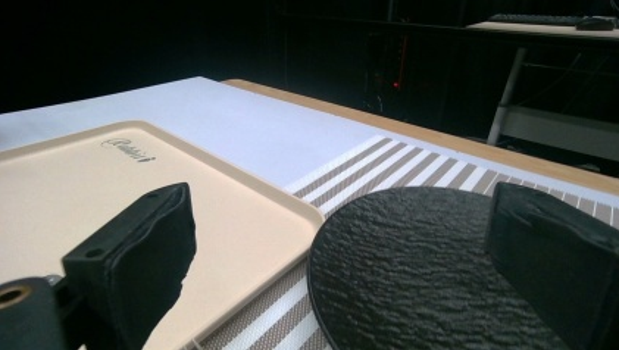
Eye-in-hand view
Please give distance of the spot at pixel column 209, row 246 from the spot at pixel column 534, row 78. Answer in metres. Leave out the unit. 1.666
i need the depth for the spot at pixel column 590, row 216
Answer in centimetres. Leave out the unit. 6.8
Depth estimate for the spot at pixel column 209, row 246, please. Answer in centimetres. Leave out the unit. 25.5
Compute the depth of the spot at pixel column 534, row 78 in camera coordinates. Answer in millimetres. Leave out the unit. 1419
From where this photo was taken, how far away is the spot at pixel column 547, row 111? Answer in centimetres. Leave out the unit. 142.5
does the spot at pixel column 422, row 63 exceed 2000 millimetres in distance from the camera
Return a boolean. False
